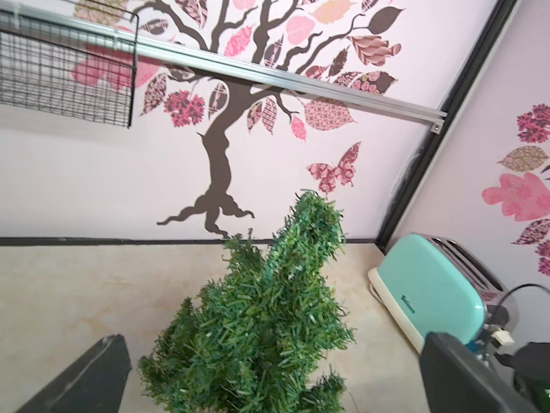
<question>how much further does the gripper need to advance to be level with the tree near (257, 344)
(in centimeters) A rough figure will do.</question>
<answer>It's 15 cm.</answer>
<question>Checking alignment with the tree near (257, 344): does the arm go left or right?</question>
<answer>Left, I think.</answer>
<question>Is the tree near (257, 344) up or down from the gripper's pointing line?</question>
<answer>The gripper should go down.</answer>
